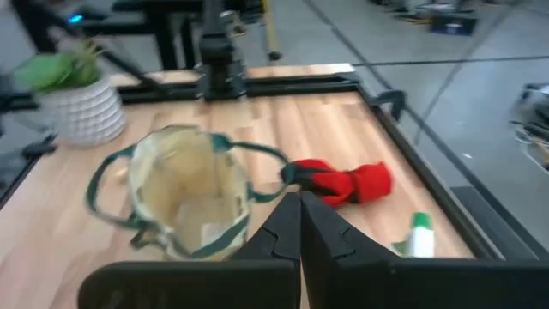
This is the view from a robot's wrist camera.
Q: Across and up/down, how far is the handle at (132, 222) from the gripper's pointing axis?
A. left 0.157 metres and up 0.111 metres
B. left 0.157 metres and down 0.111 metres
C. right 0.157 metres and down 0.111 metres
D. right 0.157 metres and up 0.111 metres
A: B. left 0.157 metres and down 0.111 metres
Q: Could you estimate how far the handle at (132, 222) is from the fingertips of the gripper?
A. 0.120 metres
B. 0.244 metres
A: B. 0.244 metres
